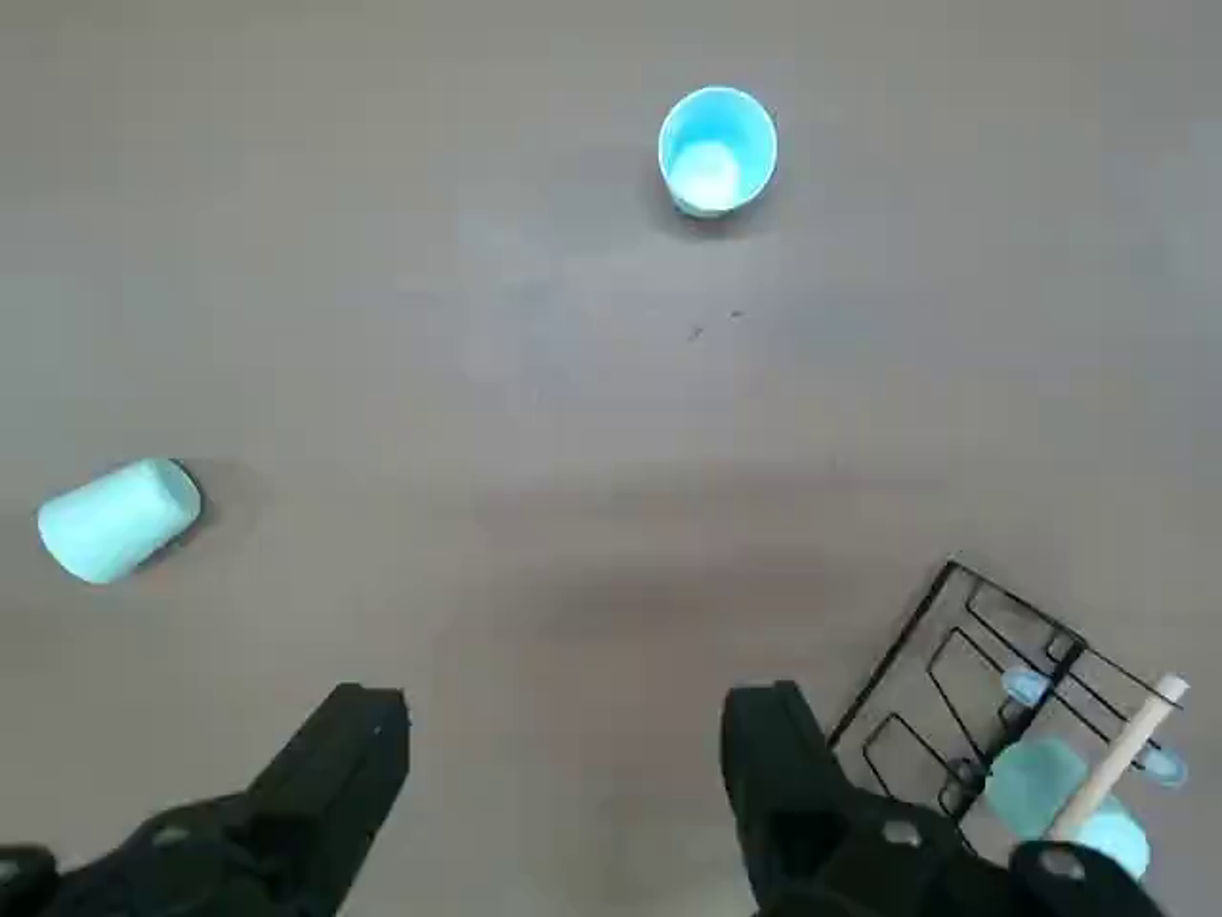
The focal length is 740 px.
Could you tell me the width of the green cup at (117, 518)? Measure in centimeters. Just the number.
7.1
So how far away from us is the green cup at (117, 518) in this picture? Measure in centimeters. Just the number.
53.4
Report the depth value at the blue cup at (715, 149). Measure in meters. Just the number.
0.535
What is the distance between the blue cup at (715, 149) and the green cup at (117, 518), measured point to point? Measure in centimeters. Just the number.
51.2
